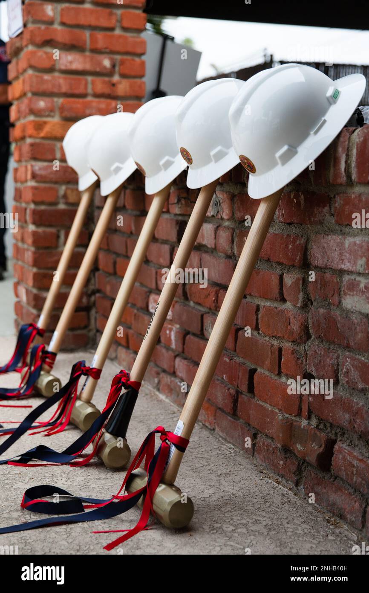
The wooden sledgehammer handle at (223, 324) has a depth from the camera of 189cm.
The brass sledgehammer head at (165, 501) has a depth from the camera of 183cm.
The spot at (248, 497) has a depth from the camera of 196cm.
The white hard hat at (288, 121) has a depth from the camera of 180cm.
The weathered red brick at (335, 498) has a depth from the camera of 187cm.
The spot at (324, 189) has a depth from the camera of 187cm.
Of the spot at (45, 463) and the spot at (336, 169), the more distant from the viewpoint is the spot at (45, 463).
